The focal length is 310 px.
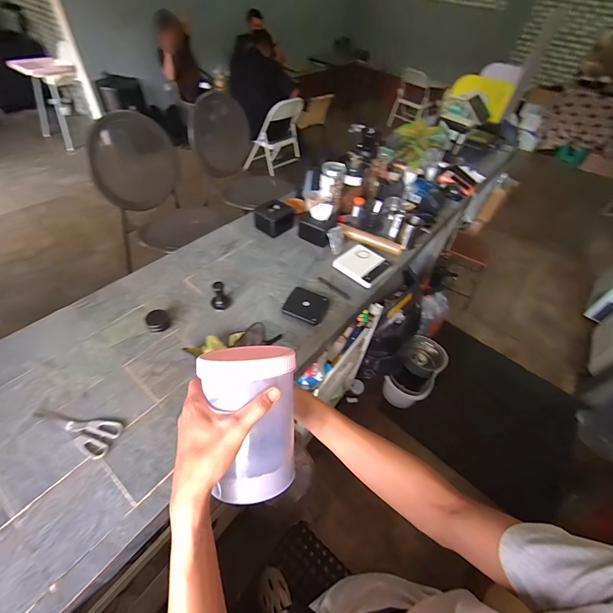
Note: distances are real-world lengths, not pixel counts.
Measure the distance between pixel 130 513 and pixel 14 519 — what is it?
0.21m

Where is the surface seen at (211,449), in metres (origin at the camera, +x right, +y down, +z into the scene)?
(-0.101, 0.152, 0.327)

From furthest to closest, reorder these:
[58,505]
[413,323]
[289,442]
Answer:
[413,323] > [58,505] > [289,442]

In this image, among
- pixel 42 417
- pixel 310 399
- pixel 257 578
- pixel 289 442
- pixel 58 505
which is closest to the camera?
pixel 289 442

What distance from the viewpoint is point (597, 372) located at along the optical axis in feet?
7.05

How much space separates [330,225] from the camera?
1230 millimetres

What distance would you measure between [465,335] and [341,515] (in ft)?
5.39

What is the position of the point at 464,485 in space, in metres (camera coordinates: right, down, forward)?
(0.861, 0.970, 1.672)

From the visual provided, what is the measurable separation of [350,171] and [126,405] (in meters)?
1.15

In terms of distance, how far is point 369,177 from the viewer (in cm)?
144.0

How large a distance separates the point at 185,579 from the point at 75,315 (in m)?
0.88

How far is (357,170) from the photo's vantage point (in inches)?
50.01

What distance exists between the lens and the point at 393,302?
1.58 m

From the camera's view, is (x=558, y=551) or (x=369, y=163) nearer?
(x=558, y=551)

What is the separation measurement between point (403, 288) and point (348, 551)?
1.29m

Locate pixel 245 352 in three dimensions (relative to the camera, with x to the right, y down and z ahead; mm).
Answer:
(-86, 66, 436)

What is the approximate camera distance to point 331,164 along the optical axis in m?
1.26

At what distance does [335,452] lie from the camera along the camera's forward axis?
51.6cm

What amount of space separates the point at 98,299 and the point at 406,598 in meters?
1.04

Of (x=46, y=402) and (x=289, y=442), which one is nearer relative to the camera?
(x=289, y=442)

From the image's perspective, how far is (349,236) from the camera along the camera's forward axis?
121.9 cm

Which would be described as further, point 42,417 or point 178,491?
point 42,417

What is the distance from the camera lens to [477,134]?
206.5 centimetres
